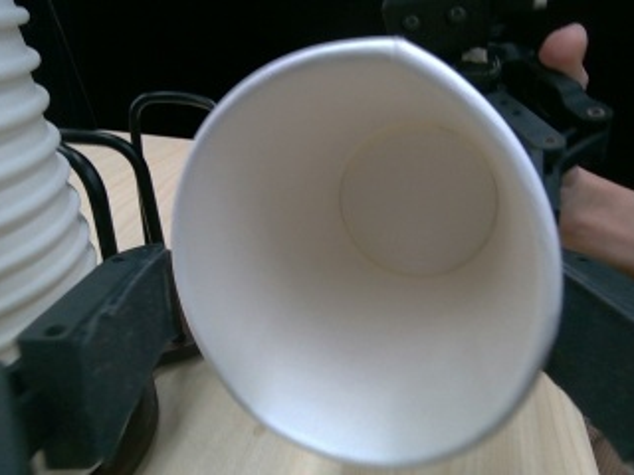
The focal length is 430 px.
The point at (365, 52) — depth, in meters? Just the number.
0.074
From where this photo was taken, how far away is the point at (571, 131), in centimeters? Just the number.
15.8
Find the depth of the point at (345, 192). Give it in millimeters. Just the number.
151
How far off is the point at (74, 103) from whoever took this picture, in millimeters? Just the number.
1414
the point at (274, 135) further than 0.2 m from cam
No
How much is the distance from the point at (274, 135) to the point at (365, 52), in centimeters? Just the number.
3.2
